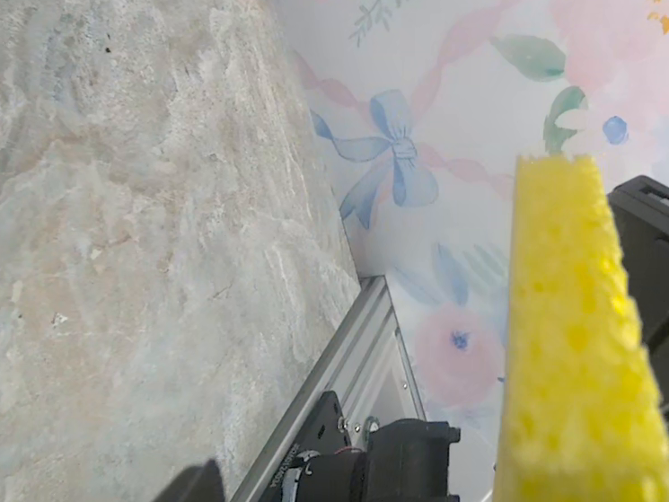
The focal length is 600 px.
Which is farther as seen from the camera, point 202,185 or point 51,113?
point 202,185

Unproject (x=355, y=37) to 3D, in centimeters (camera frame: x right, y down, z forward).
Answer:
(2.6, -24.1, 70.8)

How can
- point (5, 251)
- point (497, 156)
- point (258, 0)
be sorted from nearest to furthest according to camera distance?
1. point (5, 251)
2. point (258, 0)
3. point (497, 156)

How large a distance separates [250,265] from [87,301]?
17.0 centimetres

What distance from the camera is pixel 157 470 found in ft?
1.425

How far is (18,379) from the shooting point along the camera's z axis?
0.357 metres

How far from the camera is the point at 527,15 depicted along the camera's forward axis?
62.1 cm

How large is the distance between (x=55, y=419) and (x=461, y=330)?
0.533 metres

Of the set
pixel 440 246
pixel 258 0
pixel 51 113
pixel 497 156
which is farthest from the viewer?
pixel 440 246

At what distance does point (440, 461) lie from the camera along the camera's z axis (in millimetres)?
484

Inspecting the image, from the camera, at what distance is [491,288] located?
30.12 inches

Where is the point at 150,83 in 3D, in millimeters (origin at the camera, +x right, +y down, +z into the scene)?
(-131, -118, 462)

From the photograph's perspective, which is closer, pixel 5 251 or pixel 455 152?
pixel 5 251

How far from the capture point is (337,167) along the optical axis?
2.565 feet

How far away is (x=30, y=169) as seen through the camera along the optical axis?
37.1 cm

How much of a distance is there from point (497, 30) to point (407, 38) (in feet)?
0.353

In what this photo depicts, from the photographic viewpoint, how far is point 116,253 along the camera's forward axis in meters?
0.419

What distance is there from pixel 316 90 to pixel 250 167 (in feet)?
0.753

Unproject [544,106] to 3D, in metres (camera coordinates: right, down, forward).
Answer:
(0.243, -0.155, 0.652)

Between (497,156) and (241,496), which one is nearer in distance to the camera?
(241,496)

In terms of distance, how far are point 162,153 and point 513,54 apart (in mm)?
395

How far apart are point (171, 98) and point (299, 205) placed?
0.194 meters

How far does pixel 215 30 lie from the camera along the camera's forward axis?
539 millimetres
